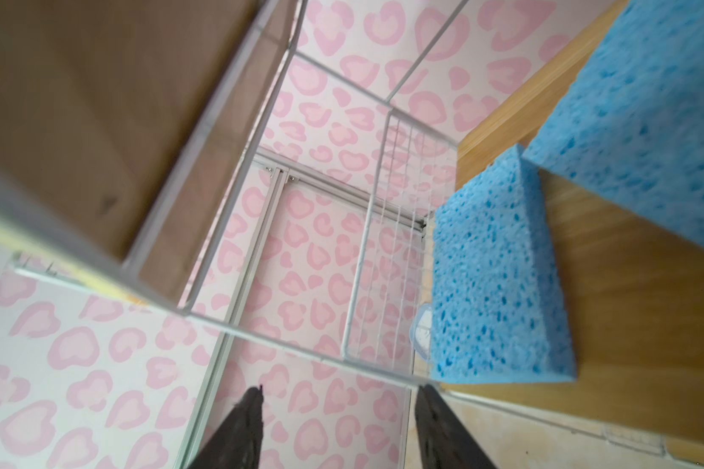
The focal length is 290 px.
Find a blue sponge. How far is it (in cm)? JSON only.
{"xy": [499, 336], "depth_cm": 14.2}
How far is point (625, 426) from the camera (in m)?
0.10
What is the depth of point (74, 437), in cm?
47.0
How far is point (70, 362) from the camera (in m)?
0.49
